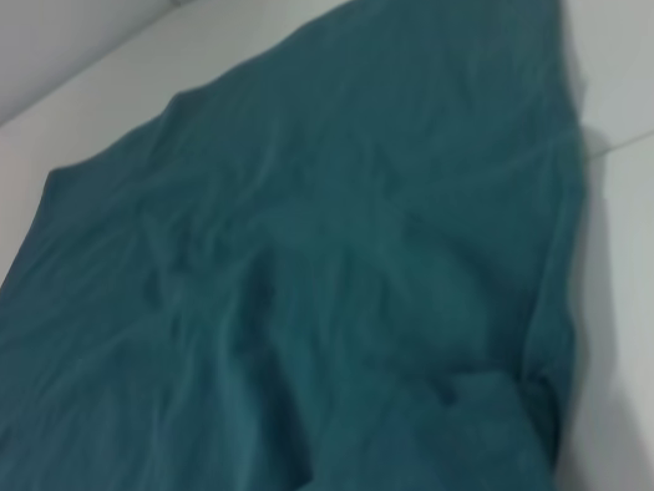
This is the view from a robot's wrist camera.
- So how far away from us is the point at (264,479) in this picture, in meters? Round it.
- About 0.31 m.
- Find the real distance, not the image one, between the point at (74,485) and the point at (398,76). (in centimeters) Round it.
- I get 31 cm.
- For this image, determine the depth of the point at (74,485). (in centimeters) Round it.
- It's 41 cm away.
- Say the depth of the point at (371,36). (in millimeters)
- Close to 551 mm.
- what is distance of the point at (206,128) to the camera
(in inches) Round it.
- The depth is 25 in.
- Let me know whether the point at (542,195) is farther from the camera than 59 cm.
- No.
